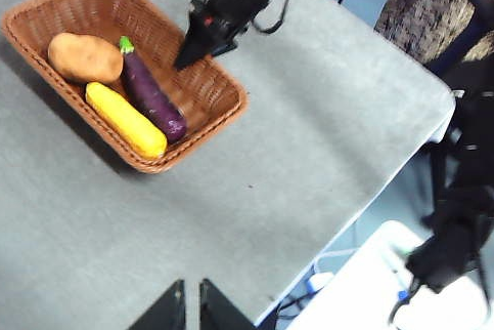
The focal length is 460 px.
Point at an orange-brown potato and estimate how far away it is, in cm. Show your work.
Position in the image: (84, 56)
Edge pixels: (48, 55), (123, 62)
Size in the image = √((123 - 48)² + (62 - 55)²) = 75 px
True size ≈ 9.8 cm
Depth = focal length × true size / size in the image = 460 × 9.8 / 75 = 60.1 cm
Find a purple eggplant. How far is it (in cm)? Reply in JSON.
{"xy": [152, 94], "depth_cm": 61.3}
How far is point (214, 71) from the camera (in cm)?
62.8
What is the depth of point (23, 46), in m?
0.581
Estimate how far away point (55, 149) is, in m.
0.589
